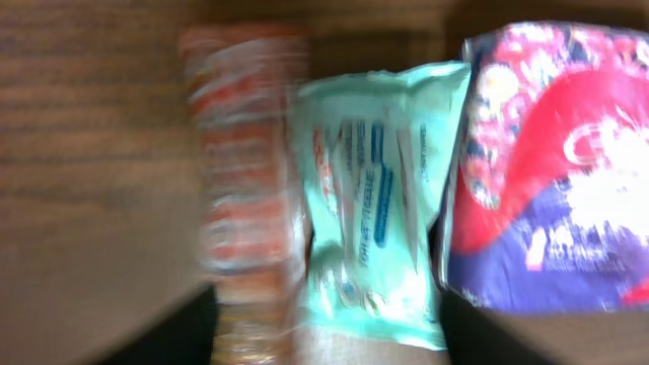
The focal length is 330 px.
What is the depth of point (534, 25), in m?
0.122
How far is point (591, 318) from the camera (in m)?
0.220
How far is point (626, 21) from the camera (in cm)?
18.7
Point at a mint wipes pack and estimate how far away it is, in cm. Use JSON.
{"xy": [375, 120], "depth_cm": 13.1}
